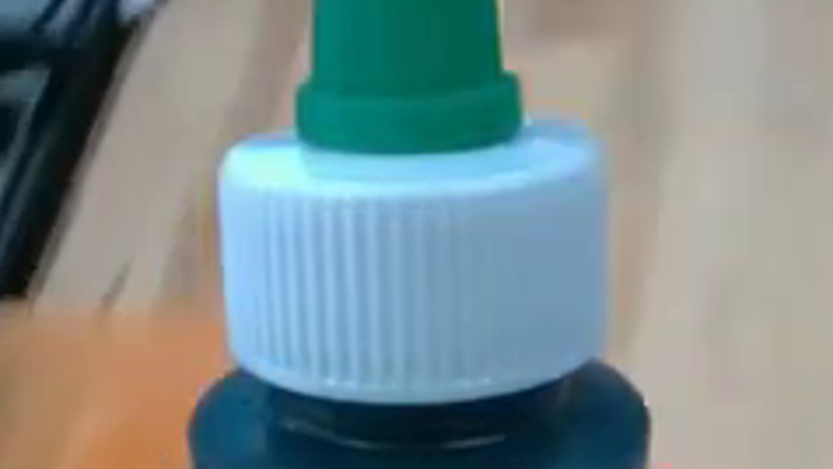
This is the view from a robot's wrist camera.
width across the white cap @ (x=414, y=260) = 1.5 cm
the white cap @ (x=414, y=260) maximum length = 2.5 cm
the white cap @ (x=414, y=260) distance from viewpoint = 6.9 cm
